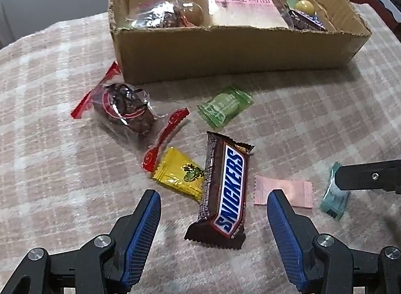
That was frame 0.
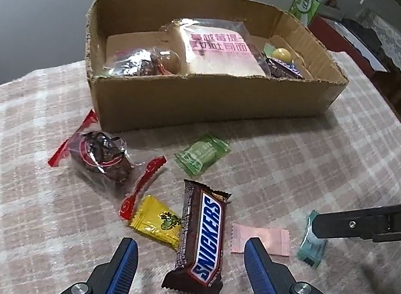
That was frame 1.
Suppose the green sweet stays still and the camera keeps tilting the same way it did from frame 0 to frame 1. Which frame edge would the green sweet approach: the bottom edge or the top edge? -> the bottom edge
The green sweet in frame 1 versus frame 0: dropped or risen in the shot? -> dropped
